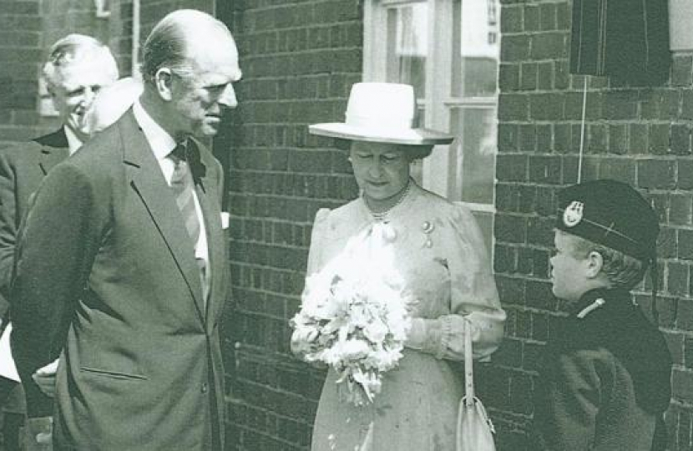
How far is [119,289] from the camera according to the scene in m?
4.57

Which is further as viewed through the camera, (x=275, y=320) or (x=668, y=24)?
(x=275, y=320)

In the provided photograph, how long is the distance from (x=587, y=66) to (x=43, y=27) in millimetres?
8100

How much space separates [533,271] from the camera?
636 centimetres

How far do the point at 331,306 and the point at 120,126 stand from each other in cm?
96

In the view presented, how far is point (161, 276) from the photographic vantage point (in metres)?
4.61

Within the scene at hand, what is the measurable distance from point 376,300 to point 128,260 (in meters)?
0.91

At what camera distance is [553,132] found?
246 inches

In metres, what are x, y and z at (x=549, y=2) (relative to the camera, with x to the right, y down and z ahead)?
(0.87, -0.95, 6.29)

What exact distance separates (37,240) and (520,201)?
257cm

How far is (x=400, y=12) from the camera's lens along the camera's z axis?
7.56m

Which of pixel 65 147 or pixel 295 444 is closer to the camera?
pixel 65 147

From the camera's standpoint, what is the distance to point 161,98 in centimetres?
474

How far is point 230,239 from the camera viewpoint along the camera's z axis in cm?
891

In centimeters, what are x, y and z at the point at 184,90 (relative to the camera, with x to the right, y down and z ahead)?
(-51, -43, 470)

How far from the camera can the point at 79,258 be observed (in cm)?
453

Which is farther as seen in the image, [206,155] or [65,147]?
[65,147]

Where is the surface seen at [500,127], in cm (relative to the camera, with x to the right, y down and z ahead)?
(68, -44, 655)

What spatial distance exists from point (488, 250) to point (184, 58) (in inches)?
97.5

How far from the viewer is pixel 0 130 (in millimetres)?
12914

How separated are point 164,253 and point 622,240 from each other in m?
1.46

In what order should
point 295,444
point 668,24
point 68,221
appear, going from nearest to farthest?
point 68,221 → point 668,24 → point 295,444

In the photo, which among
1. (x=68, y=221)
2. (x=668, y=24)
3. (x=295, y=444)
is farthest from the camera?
(x=295, y=444)
